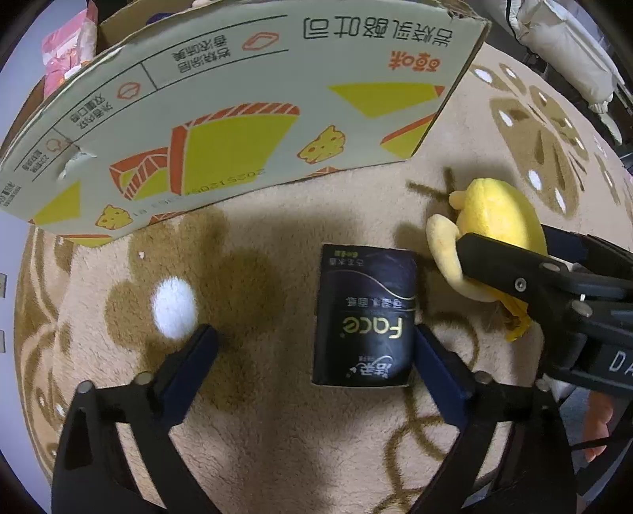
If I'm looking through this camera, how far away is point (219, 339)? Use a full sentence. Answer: Measured from the camera, point (219, 339) is 4.6 inches away.
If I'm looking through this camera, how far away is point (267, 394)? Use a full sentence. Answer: Measured from the camera, point (267, 394) is 4.3 inches away.
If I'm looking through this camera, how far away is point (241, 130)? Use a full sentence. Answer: Measured from the camera, point (241, 130) is 3.3 inches away.
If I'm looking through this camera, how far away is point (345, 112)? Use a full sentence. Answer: Measured from the camera, point (345, 112) is 3.6 inches away.
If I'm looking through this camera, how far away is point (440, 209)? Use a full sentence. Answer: Measured from the camera, point (440, 209) is 5.4 inches away.
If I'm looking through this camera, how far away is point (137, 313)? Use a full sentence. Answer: Measured from the camera, point (137, 313) is 4.6 inches away.
